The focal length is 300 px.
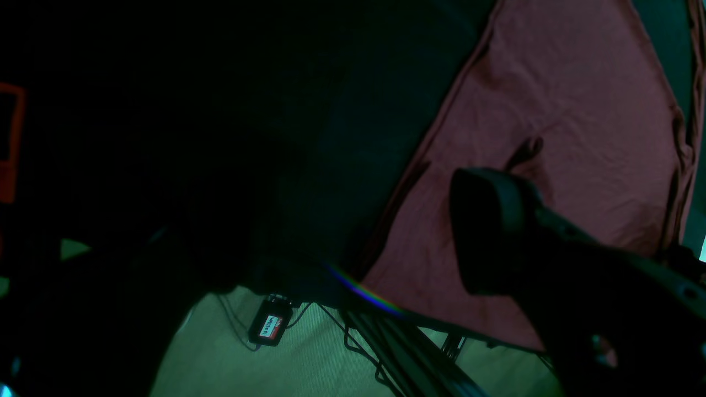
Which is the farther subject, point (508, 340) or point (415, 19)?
point (508, 340)

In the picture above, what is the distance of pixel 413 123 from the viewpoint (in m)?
0.223

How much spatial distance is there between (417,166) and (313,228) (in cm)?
9.2

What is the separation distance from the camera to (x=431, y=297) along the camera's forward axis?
10.41 inches

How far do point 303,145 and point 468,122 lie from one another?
13.8cm

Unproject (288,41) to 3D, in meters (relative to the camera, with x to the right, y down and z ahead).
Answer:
(-0.041, -0.094, 0.176)

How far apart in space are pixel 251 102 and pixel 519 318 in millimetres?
351

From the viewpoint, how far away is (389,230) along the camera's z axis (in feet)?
0.741

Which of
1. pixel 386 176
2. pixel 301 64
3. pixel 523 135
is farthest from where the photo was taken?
pixel 523 135

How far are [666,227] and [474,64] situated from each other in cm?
50.8

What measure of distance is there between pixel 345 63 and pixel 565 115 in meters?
0.246

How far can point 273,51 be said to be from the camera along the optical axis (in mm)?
173

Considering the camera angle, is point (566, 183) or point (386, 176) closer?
point (386, 176)

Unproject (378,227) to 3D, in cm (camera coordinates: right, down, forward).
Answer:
(1.5, 2.0, 22.6)

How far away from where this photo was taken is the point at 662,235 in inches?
19.20

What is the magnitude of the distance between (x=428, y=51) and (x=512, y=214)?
182 millimetres

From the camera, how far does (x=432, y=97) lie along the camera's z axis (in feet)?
0.741

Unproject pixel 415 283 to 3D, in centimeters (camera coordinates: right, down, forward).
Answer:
(4.7, 6.8, 25.0)

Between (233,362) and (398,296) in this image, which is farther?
(233,362)

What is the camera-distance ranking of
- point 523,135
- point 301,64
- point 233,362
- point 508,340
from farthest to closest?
point 233,362
point 508,340
point 523,135
point 301,64

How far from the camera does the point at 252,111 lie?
17.5 centimetres

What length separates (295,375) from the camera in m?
1.132

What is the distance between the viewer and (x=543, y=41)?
0.266 meters
